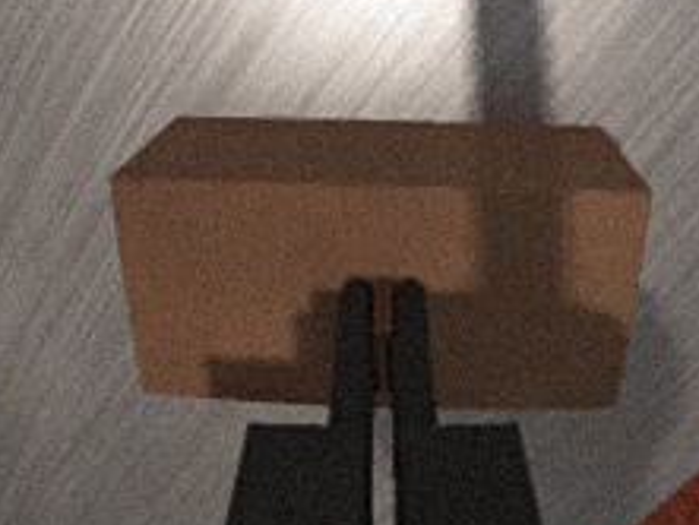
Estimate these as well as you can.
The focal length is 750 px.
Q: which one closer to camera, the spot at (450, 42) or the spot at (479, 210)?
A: the spot at (479, 210)
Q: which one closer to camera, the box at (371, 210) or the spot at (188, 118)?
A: the box at (371, 210)
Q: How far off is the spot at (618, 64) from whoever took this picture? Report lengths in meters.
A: 0.182m
